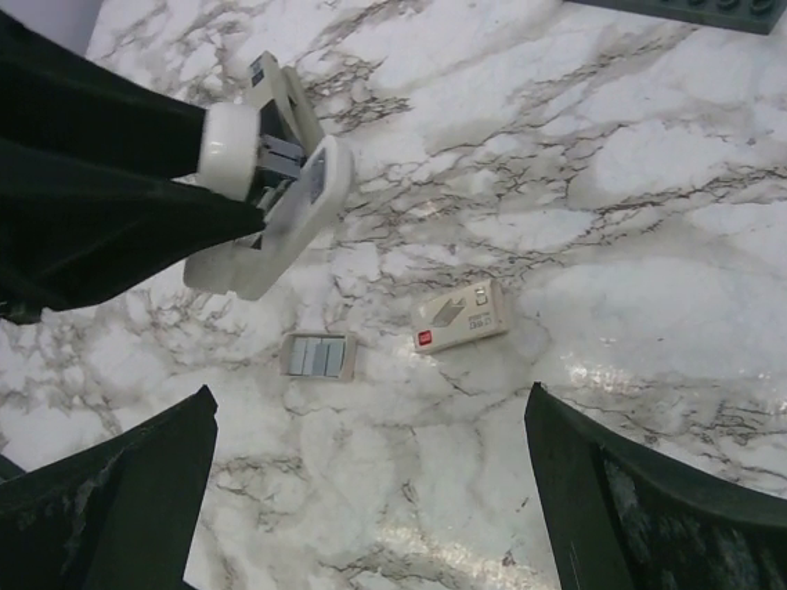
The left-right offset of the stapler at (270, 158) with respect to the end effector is 35 millimeters to the left.
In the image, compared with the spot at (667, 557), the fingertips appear higher.
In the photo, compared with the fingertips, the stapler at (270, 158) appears higher.
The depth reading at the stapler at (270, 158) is 186 millimeters.
